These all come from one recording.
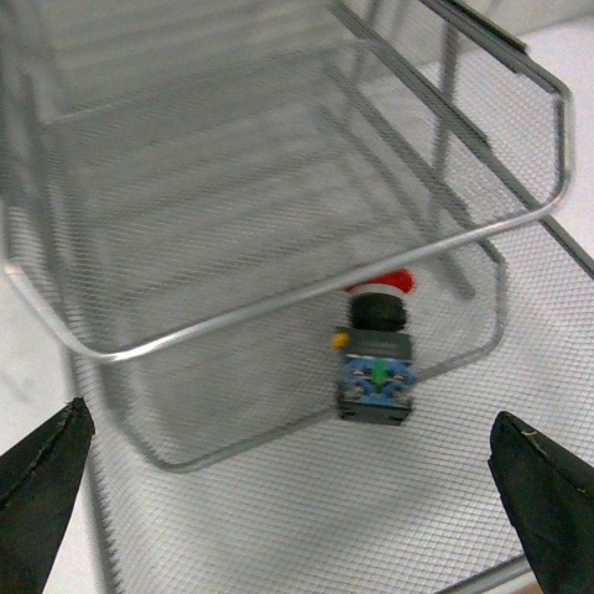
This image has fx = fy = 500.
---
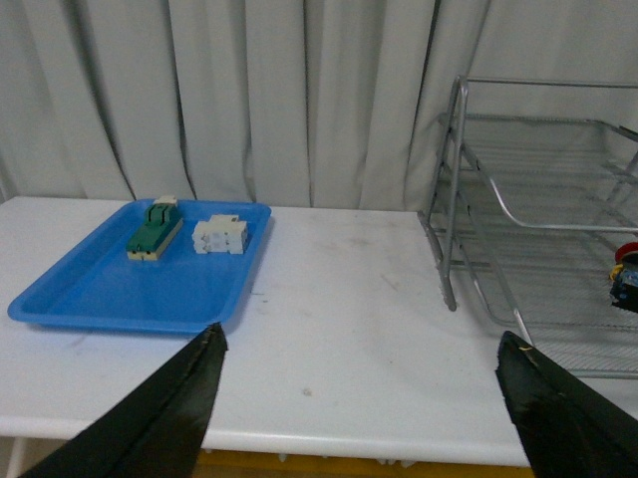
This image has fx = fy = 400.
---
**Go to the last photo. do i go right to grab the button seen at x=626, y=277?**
Yes.

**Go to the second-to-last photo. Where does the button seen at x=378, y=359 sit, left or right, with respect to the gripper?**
Right.

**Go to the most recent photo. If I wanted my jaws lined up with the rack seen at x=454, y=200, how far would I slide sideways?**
16.6 centimetres right.

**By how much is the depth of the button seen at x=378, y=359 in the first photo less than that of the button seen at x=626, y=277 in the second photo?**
9.2 centimetres.

